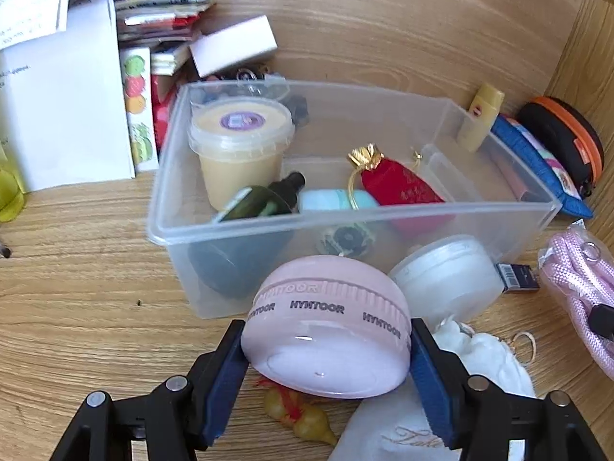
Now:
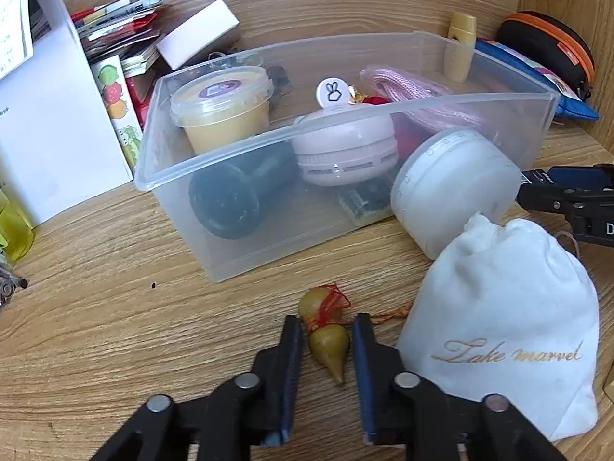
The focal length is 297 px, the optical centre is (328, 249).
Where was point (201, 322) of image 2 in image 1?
[180, 353]
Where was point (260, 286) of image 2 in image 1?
hidden
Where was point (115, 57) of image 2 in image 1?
[146, 49]
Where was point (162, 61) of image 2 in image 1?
[191, 64]
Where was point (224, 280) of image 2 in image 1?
[208, 317]
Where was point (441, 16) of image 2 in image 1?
[470, 82]
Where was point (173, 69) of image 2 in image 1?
[200, 76]
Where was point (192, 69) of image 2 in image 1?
[219, 84]
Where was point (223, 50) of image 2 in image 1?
[254, 68]
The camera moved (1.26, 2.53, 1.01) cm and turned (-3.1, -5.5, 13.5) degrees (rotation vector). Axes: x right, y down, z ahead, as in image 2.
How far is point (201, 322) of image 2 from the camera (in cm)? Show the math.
In image 1: (180, 353)
Lens distortion: too large to triangulate
Depth ≈ 13.2 cm
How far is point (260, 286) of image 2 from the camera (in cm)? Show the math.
In image 1: hidden, so can't triangulate
Depth ≈ 14.5 cm
